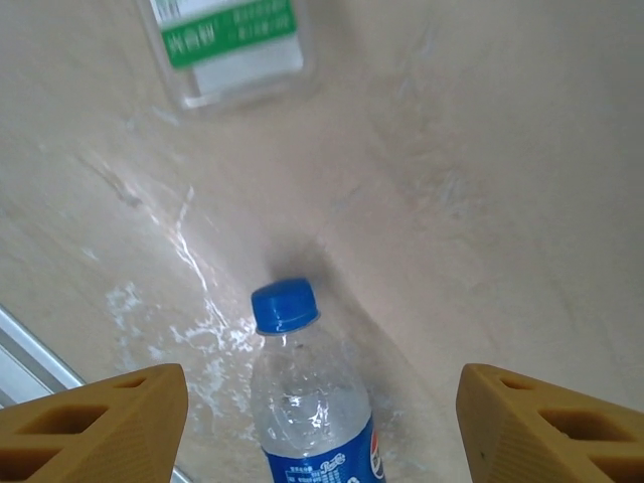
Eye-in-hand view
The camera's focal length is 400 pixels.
> Reading the picture as a north-up map, is the bottle at column 309, row 397 further north than the blue cap at column 285, row 307?
(A) yes
(B) no
(B)
> Moving your eyes downward from the top of the picture, which do you hit first: the bottle at column 309, row 397 or the blue cap at column 285, row 307?
(A) the blue cap
(B) the bottle
(A)
